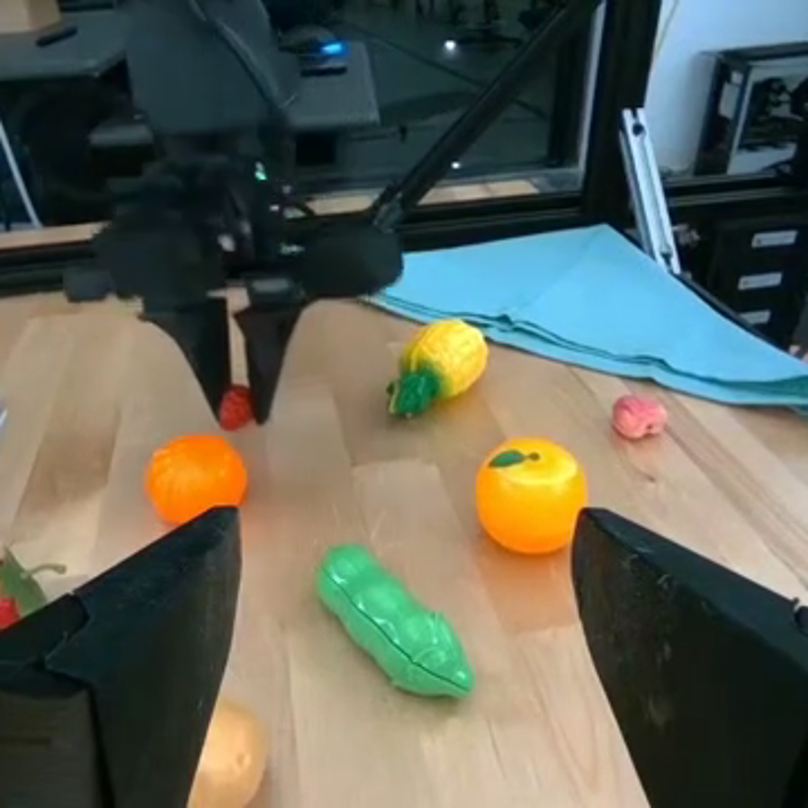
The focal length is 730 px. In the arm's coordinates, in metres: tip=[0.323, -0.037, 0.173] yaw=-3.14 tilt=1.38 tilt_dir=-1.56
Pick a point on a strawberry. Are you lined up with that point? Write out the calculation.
Strawberry: at (5, 595)
Where the gripper would land if it went straight down: below the image
Gap right in the image ≈ -0.168 m
Gap up in the image ≈ 0.148 m
Image right, in the arm's axes = (cos(yaw), sin(yaw)) = (cos(-3.14), sin(-3.14)) = (-1.000, -0.002)
Image up, in the arm's axes = (-sin(yaw), cos(yaw)) = (0.002, -1.000)
Move = gap right × image right + gap up × image up = -0.168 × (-1.000, -0.002) + 0.148 × (0.002, -1.000) = (0.168, -0.148) m
Goal = tip + move = (0.323, -0.037) + (0.168, -0.148) = (0.491, -0.185) m
Distance to move = √(0.168² + (-0.148)²) = 0.224 m
Lined up (within 0.02 m)? 0.224 ≥ 0.02, so no
